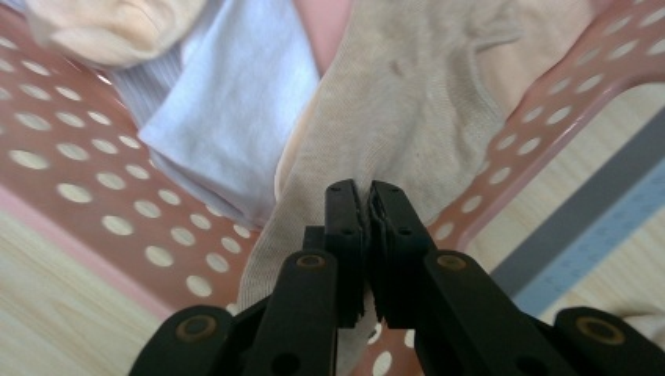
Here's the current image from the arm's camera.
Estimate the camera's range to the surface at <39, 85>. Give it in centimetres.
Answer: 12.8 centimetres.
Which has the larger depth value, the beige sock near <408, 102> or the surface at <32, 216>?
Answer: The beige sock near <408, 102>.
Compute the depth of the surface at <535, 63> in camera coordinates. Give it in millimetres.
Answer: 149 millimetres.
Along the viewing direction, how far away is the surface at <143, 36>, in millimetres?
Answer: 129 millimetres.
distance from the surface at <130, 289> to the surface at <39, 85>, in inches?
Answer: 3.7 inches.
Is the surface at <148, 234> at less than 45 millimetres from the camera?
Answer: No.
